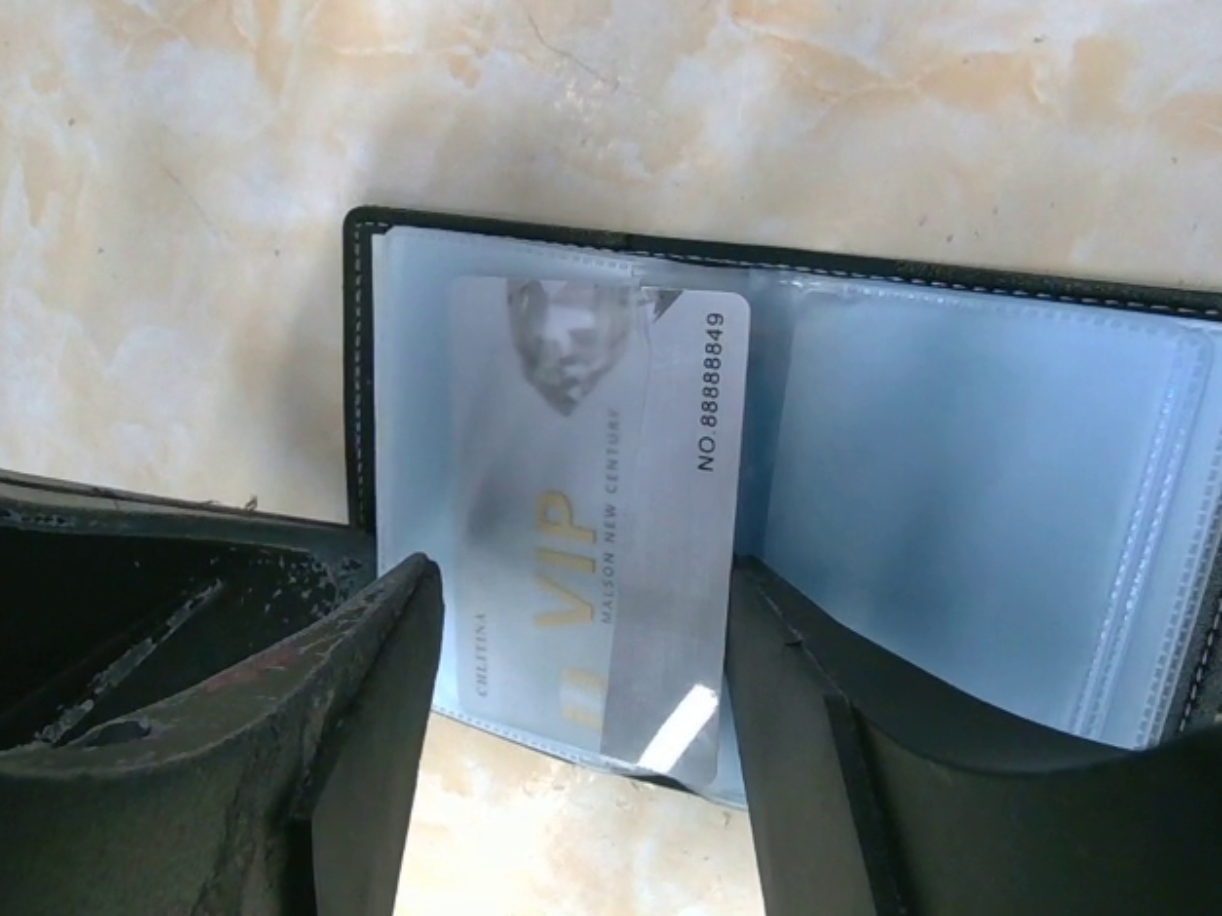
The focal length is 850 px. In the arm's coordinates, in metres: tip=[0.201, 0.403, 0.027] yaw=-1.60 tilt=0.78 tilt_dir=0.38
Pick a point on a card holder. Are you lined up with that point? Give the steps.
Card holder: pixel (1022, 433)
Going straight down, the gripper lands at: (584, 569)
Offset right in the image ≈ 0.068 m
Offset up in the image ≈ 0.028 m
Image right, in the arm's axes = (cos(yaw), sin(yaw)) = (cos(-1.60), sin(-1.60)) = (-0.029, -1.000)
Image up, in the arm's axes = (-sin(yaw), cos(yaw)) = (1.000, -0.029)
Move = offset right * image right + offset up * image up = 0.068 * (-0.029, -1.000) + 0.028 * (1.000, -0.029) = (0.026, -0.069) m
Goal = tip + move = (0.201, 0.403) + (0.026, -0.069) = (0.227, 0.334) m
Length of the move = sqrt(0.026^2 + (-0.069)^2) = 0.074 m
Lined up (within 0.02 m)? 0.074 >= 0.02, so no
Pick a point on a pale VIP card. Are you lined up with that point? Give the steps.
Pale VIP card: pixel (597, 369)
Going straight down, the gripper lands at: (584, 569)
Offset right in the image ≈ 0.004 m
Offset up in the image ≈ 0.036 m
Image right, in the arm's axes = (cos(yaw), sin(yaw)) = (cos(-1.60), sin(-1.60)) = (-0.029, -1.000)
Image up, in the arm's axes = (-sin(yaw), cos(yaw)) = (1.000, -0.029)
Move = offset right * image right + offset up * image up = 0.004 * (-0.029, -1.000) + 0.036 * (1.000, -0.029) = (0.036, -0.005) m
Goal = tip + move = (0.201, 0.403) + (0.036, -0.005) = (0.237, 0.398) m
Length of the move = sqrt(0.036^2 + (-0.005)^2) = 0.036 m
Lined up (within 0.02 m)? 0.036 >= 0.02, so no
